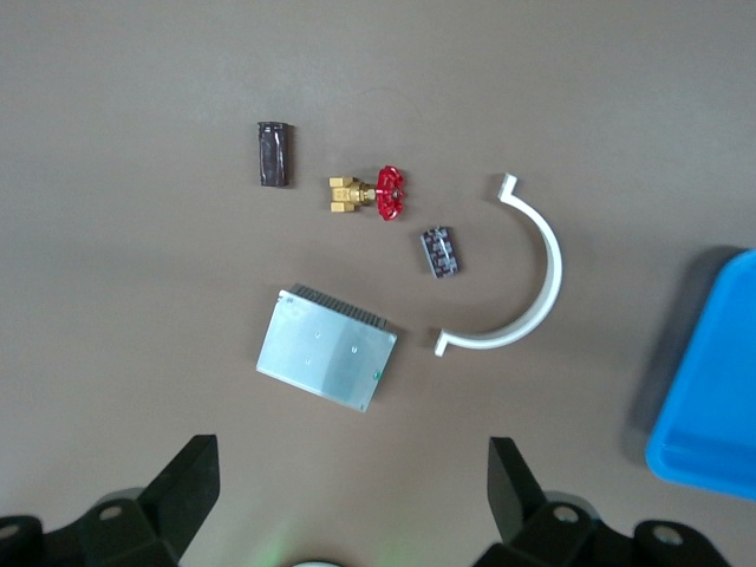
- Which side of the dark electrolytic capacitor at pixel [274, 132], left or right in the image, would need padding to protect it from a sideways knock against the white bracket?
- Right.
- Which vertical edge of the frame is the closest one to the white bracket, left or right?
- Right.
- Would shifting the dark electrolytic capacitor to the right, in the camera's view, reduce its clearance from the red valve?
- Yes.
